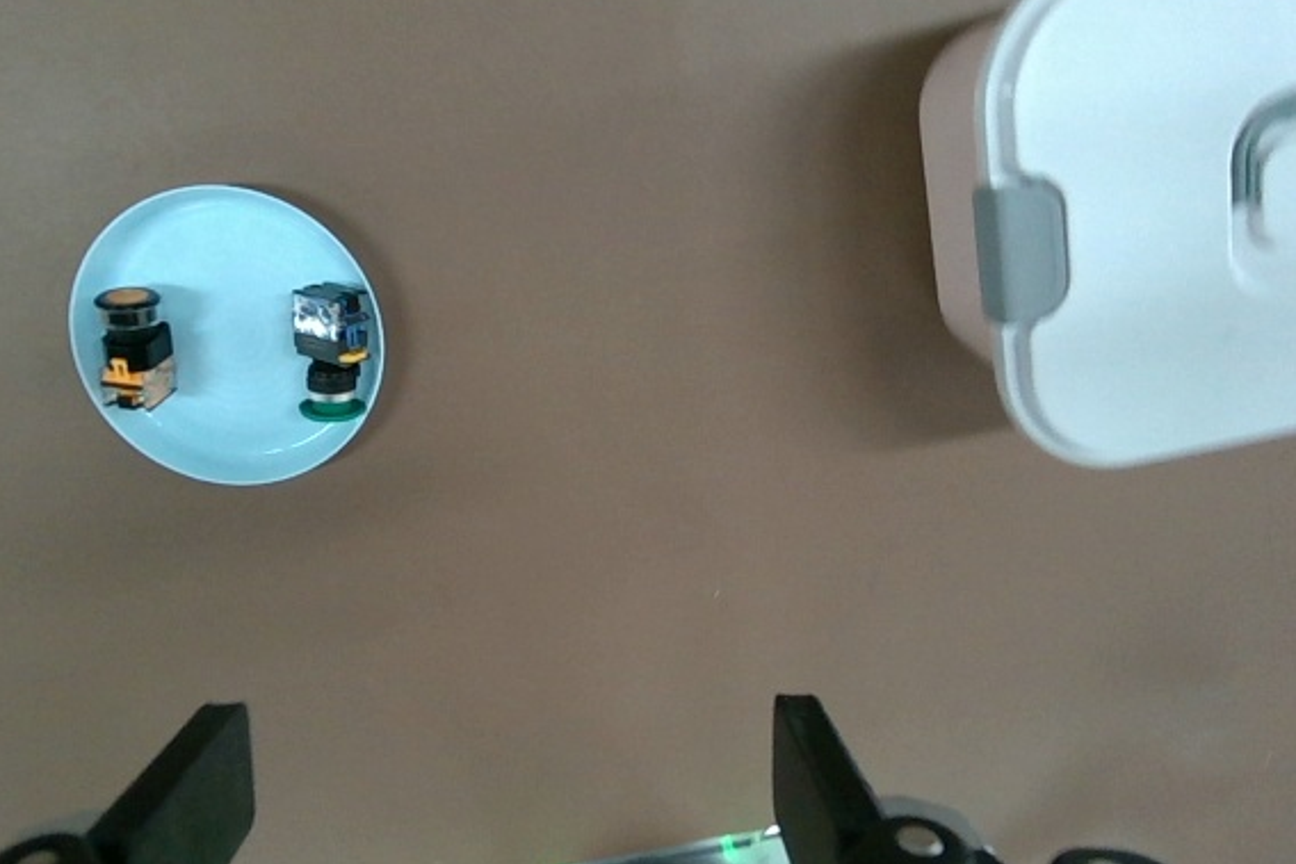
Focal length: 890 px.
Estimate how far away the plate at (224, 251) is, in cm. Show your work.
Actual size ≈ 18.3 cm
Opposite edges: (162, 464), (291, 207)
Size in the image = √((291 − 162)² + (464 − 207)²) = 288 px
Distance = focal length × actual size / size in the image = 890 × 18.3 / 288 = 56.6 cm
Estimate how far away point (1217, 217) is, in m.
0.384
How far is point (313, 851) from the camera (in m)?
0.662
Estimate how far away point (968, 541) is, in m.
0.604
